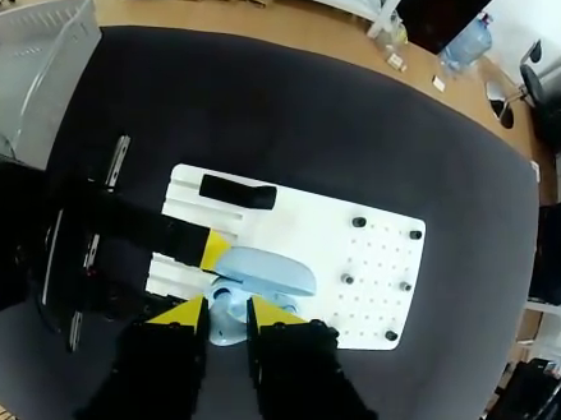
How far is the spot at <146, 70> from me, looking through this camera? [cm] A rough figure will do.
26cm
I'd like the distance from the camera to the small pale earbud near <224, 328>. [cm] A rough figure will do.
13cm
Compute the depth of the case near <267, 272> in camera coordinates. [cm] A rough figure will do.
11cm
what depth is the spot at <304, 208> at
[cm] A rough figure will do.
27cm
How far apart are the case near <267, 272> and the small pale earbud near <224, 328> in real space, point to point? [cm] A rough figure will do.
4cm
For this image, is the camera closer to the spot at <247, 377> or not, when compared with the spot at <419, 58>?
yep
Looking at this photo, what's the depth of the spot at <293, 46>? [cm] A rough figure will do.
110cm
